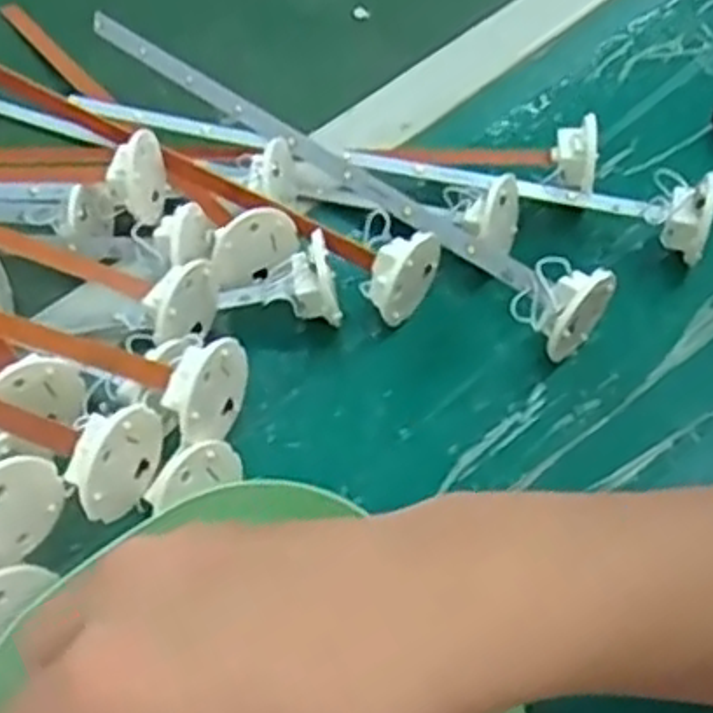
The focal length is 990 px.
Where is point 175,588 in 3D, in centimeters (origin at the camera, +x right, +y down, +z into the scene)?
(-4.3, 5.5, 23.1)

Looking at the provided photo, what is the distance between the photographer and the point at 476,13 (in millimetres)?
584

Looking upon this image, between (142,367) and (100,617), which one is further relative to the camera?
(142,367)

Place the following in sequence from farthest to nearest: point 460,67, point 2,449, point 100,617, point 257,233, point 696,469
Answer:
point 460,67 > point 257,233 > point 696,469 > point 2,449 > point 100,617

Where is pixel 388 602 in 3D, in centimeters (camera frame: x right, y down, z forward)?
(0.7, 5.7, 22.7)

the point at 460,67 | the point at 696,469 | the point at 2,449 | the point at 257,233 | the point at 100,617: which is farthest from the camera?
the point at 460,67

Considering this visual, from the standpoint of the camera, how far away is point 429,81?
0.53 metres

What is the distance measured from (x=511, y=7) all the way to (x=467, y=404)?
30.2 centimetres

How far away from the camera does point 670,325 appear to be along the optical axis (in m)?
0.42

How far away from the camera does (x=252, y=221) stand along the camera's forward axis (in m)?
0.40

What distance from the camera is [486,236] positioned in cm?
40.6

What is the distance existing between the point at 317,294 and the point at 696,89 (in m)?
0.25

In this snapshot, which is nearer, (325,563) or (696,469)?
(325,563)

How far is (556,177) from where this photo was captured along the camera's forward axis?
0.44 m

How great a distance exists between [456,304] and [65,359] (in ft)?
0.53

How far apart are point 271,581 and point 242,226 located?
0.20 meters

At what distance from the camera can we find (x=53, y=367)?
0.35 meters

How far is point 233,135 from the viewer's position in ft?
1.49

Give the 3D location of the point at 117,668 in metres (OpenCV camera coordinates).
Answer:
(-0.054, 0.071, 0.219)

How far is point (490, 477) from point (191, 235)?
153mm

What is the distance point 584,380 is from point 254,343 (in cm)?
13.4

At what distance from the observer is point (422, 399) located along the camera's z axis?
0.38 m

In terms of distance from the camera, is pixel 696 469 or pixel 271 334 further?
pixel 271 334
